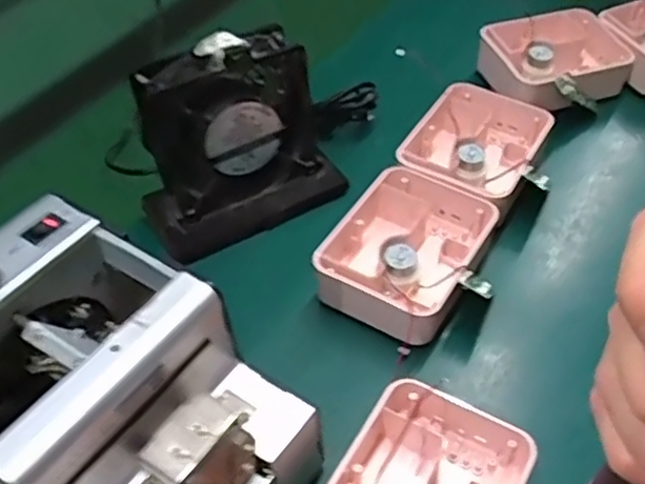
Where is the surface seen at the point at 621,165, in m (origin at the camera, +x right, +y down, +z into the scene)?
(0.271, -0.069, 0.595)

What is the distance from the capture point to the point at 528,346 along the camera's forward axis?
47.9 centimetres

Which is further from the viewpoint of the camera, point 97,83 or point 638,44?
point 97,83

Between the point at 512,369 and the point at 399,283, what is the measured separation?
103 millimetres

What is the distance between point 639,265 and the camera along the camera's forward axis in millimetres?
182

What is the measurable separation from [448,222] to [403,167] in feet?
0.189

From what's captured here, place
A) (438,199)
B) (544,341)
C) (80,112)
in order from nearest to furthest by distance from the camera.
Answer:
(544,341) < (438,199) < (80,112)

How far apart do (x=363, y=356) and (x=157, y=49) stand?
0.460 m

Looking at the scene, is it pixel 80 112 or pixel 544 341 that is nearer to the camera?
pixel 544 341

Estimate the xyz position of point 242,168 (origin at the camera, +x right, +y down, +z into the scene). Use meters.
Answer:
(-0.060, -0.055, 0.541)

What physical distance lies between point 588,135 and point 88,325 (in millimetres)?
471

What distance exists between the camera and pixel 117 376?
31.9cm

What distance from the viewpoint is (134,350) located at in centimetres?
32.5

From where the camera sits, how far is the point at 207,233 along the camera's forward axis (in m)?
0.558

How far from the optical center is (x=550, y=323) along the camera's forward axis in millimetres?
491

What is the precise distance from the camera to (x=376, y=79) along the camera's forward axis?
0.862 meters

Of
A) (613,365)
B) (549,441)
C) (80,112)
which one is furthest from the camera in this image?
(80,112)

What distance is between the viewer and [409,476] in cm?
43.8

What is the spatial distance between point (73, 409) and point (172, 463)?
54 mm

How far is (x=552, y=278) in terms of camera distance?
0.518 meters

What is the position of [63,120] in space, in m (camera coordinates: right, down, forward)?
(-0.267, -0.124, 0.757)

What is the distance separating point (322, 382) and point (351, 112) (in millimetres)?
264
